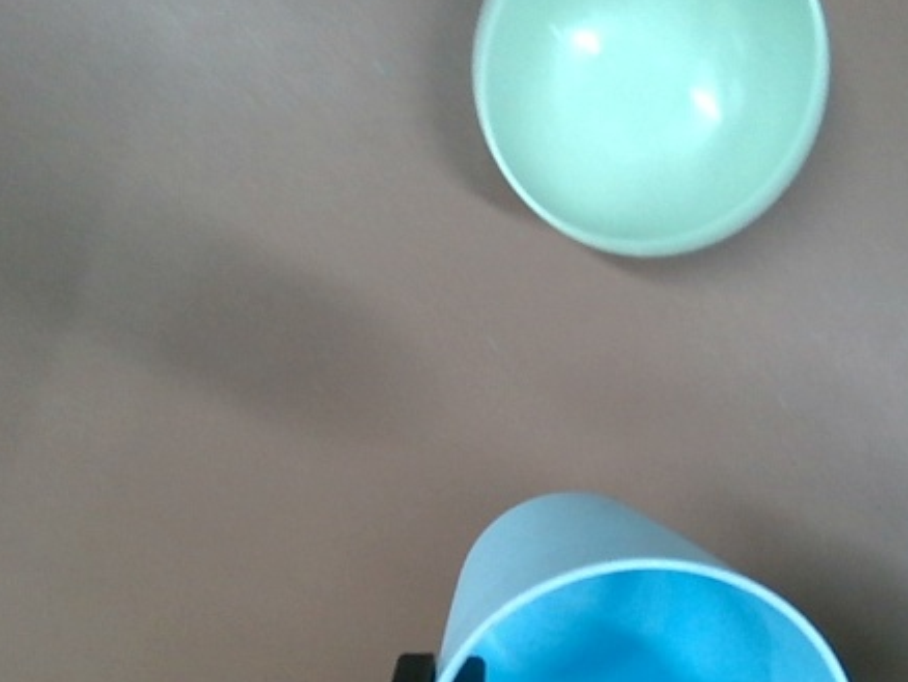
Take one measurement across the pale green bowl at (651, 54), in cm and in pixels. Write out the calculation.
Physical span ≈ 13.4 cm
Edges: (475, 89), (826, 89)
Span in pixels = 826 - 475 = 351 px
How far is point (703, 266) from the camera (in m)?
0.38
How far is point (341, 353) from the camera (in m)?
0.40
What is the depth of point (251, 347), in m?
0.40
